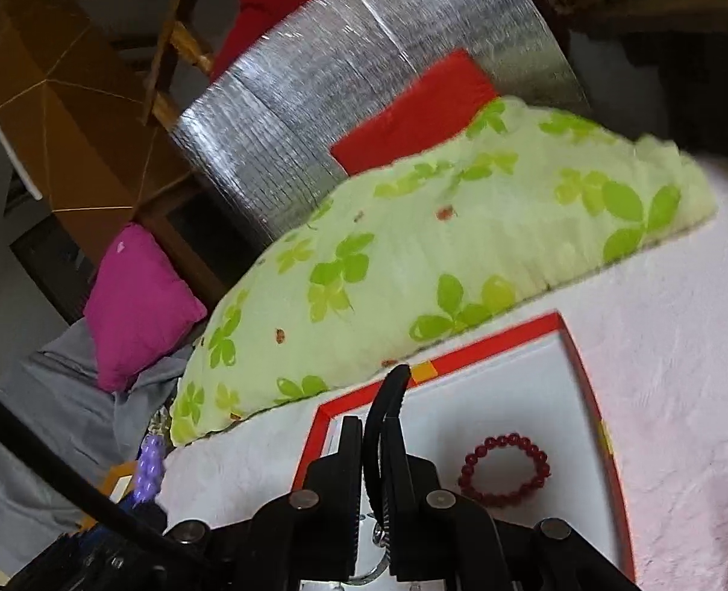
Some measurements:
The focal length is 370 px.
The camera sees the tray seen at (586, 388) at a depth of 22.0 centimetres.
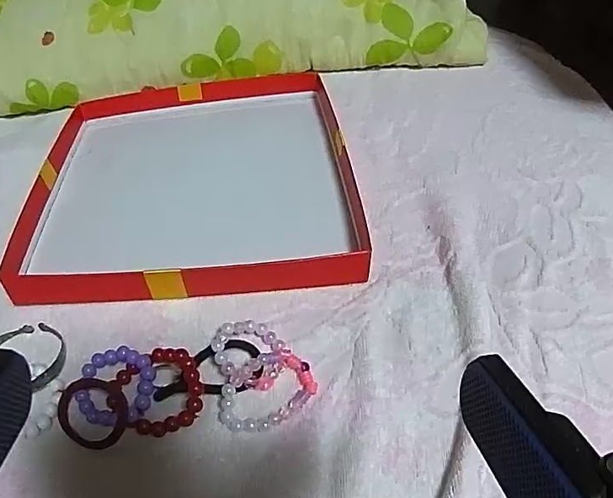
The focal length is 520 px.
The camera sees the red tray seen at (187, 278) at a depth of 33.3 centimetres.
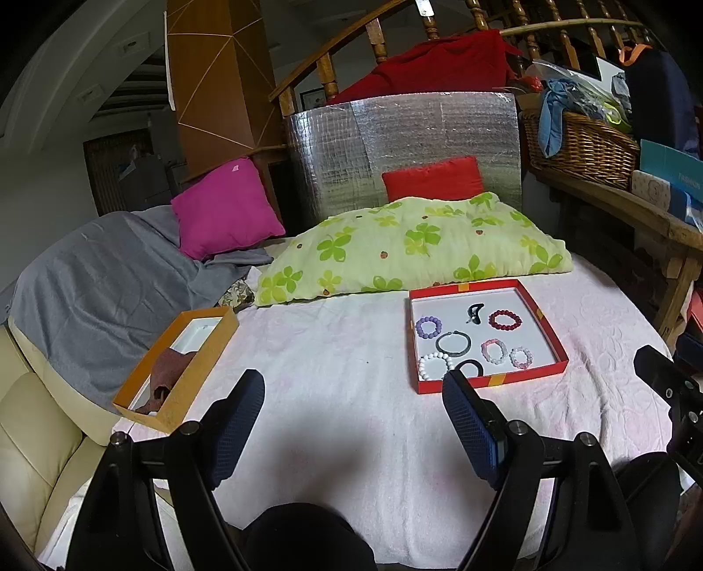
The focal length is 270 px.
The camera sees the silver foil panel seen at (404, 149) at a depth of 99.5 centimetres.
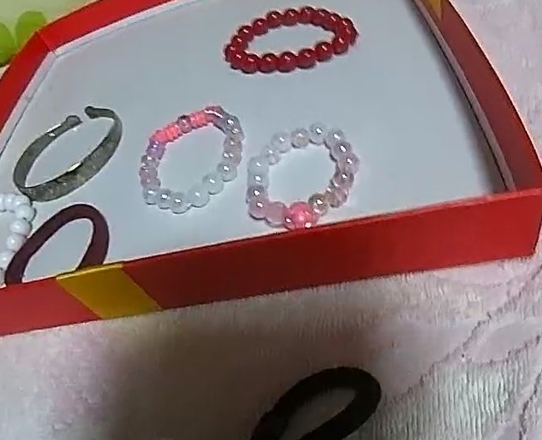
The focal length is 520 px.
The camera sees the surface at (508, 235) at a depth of 14.0 centimetres.
